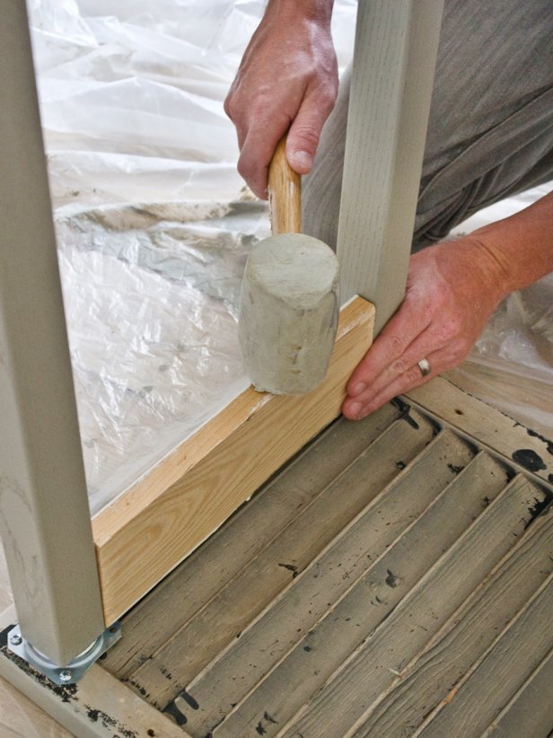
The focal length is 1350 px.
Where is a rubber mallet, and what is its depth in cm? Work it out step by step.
Position in the image: (287, 295)
Opposite edges: (284, 139), (287, 392)
Span in the image = sqrt((287 - 284)**2 + (392 - 139)**2) = 253 px
Real span ~ 18.9 cm
Depth = focal length * real span / span in the image = 1350 * 18.9 / 253 = 100.8 cm
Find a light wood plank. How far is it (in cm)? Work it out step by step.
Position in the image: (216, 473)
Opposite edges: (100, 581), (373, 325)
Span in the image = sqrt((373 - 100)**2 + (581 - 325)**2) = 374 px
Real span ~ 29.8 cm
Depth = focal length * real span / span in the image = 1350 * 29.8 / 374 = 107.6 cm
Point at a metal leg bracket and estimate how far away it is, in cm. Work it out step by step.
Position in the image: (70, 668)
Opposite edges: (9, 650), (118, 639)
Span in the image = sqrt((118 - 9)**2 + (650 - 639)**2) = 110 px
Real span ~ 8.6 cm
Depth = focal length * real span / span in the image = 1350 * 8.6 / 110 = 105.5 cm
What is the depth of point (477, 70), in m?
1.34
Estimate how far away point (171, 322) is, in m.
1.36
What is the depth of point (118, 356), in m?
1.32
